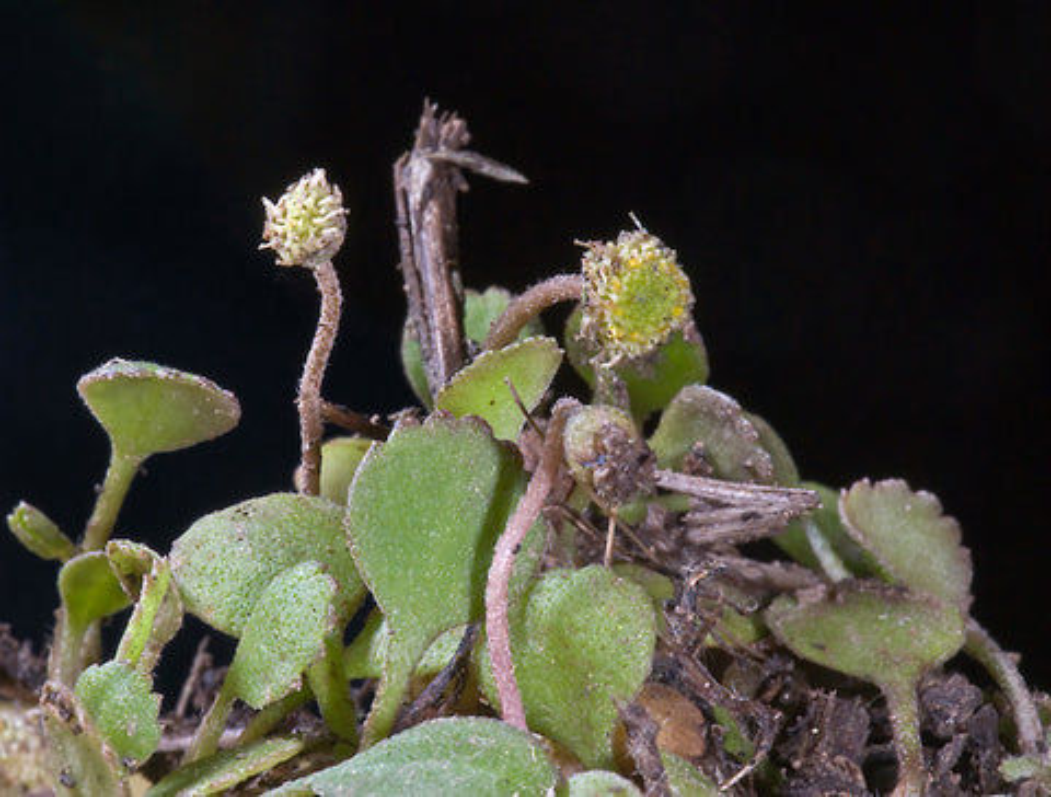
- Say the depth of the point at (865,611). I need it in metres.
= 0.07
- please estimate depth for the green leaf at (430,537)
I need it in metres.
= 0.06
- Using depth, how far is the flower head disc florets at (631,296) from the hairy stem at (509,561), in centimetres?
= 1
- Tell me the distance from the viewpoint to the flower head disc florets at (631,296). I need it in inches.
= 2
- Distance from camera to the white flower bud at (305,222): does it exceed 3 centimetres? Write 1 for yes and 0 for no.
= 1
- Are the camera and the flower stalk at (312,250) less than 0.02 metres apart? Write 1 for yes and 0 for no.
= 0
